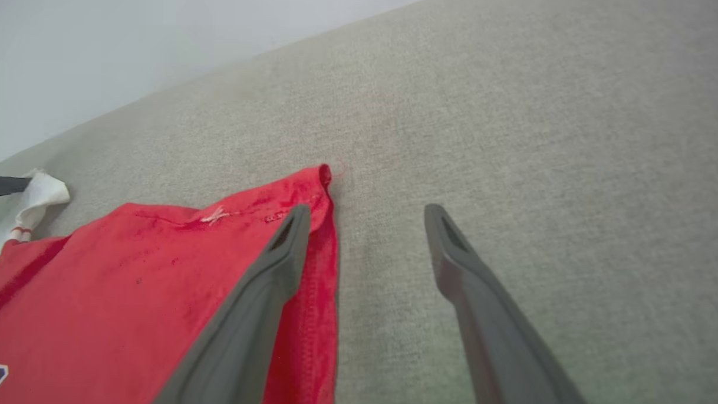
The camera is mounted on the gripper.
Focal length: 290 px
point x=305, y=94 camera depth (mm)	241
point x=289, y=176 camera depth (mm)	173
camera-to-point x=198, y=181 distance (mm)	215
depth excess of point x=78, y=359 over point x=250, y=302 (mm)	86
